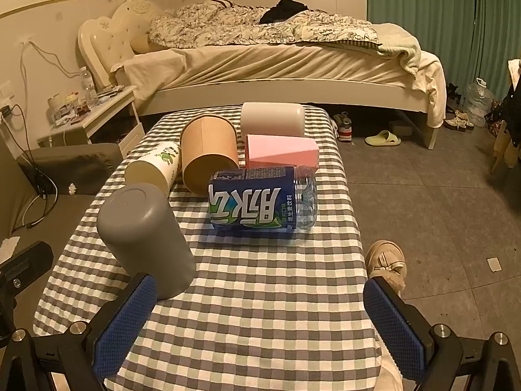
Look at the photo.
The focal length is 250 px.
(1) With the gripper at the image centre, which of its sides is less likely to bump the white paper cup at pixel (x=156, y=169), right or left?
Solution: Right
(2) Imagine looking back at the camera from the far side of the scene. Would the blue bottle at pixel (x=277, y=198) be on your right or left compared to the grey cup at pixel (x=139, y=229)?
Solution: Left
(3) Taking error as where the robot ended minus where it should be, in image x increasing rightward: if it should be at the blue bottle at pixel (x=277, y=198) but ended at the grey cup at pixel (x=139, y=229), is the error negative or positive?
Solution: Negative
